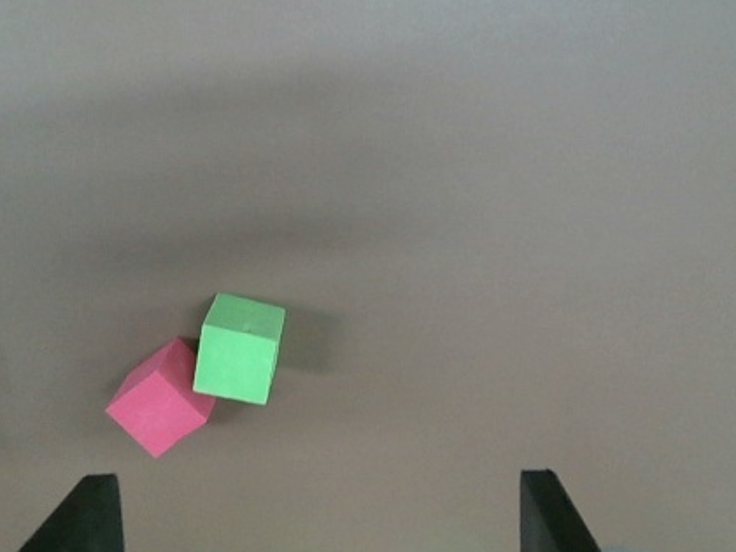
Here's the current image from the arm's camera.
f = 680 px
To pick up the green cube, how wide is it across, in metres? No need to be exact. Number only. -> 0.06
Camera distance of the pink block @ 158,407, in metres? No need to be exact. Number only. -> 0.54
